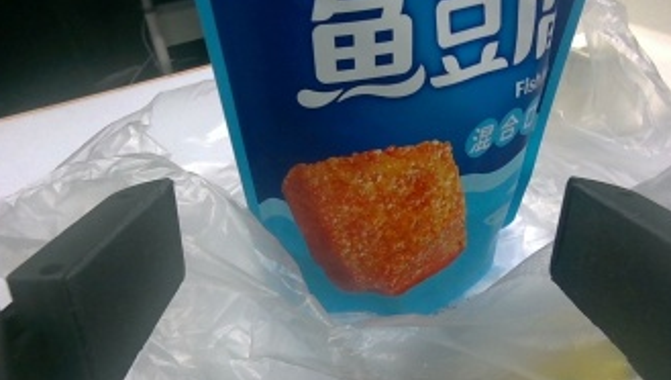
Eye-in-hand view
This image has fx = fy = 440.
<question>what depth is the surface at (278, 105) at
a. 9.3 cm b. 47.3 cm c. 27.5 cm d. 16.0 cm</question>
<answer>d</answer>
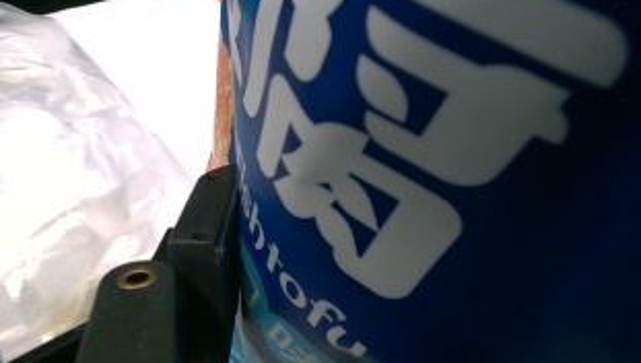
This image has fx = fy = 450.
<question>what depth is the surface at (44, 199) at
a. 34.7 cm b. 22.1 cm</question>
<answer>a</answer>
